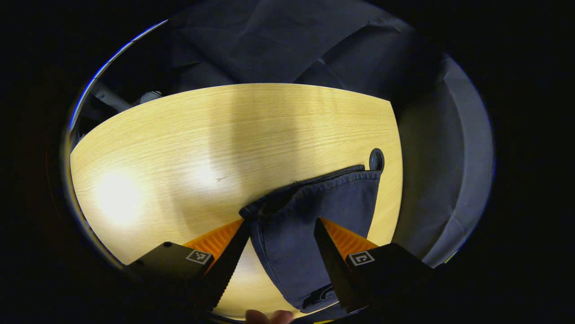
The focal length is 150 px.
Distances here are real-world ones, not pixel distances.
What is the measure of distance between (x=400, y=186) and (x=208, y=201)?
41.8 cm

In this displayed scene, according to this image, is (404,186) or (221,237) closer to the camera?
(221,237)

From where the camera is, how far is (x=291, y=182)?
17.3 centimetres

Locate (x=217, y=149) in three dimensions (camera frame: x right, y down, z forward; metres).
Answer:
(-0.074, -0.019, 0.141)

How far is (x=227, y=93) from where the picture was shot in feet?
0.48

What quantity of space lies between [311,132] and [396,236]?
0.44 metres

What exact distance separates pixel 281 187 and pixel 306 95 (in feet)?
0.49

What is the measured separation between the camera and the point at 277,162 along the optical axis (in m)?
0.17

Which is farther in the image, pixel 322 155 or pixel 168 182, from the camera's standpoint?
pixel 322 155

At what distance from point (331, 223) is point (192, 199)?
15.2 cm

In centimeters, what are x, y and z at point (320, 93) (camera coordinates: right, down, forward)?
(5.4, -12.5, 19.5)

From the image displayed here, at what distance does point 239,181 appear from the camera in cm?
15.1

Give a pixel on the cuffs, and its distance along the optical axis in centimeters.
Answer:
[314,189], 17.2 centimeters

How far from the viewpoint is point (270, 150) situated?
0.16 metres

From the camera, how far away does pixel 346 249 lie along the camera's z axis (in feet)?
0.27

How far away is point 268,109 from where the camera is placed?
16.3 cm

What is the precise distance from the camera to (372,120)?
0.24 meters

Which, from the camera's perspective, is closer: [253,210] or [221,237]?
[221,237]
